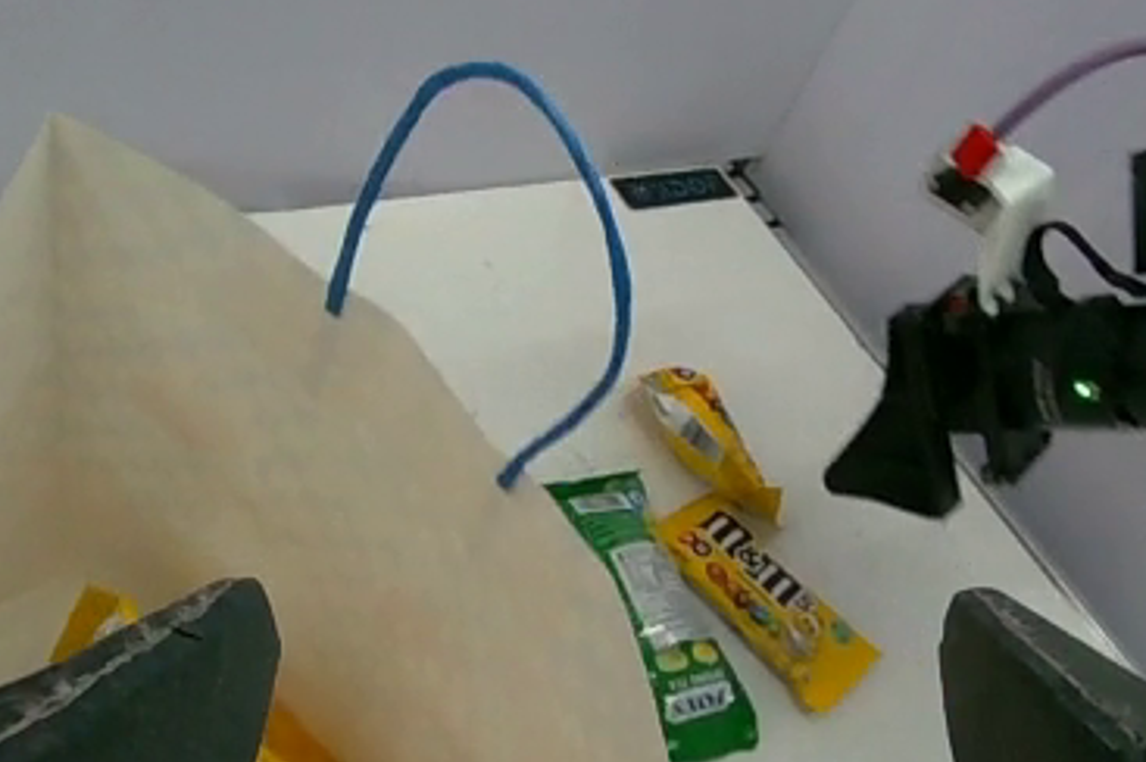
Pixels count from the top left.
[INFO] Distance (the yellow candy packet at pixel [679, 398], the yellow bar wrapper at pixel [763, 601]): 0.134 metres.
[INFO] the yellow bar wrapper at pixel [763, 601] z distance from camera: 0.695 metres.
[INFO] the yellow bar wrapper at pixel [763, 601] long side: 0.141 metres.
